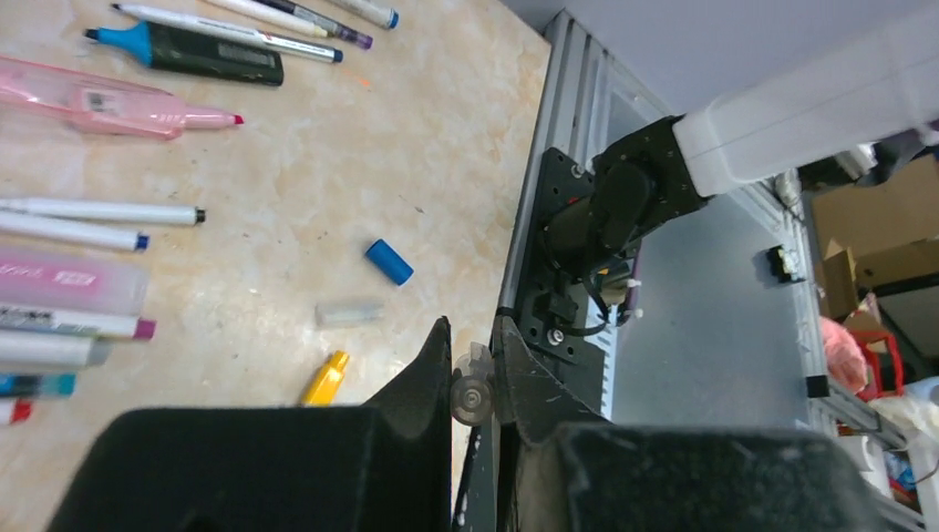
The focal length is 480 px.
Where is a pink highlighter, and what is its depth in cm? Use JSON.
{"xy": [105, 105], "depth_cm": 23.4}
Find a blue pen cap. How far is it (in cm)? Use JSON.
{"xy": [385, 259], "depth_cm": 31.1}
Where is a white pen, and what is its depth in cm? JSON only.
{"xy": [206, 27], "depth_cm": 28.7}
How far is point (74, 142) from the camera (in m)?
0.237
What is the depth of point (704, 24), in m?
0.544
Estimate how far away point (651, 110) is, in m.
0.611
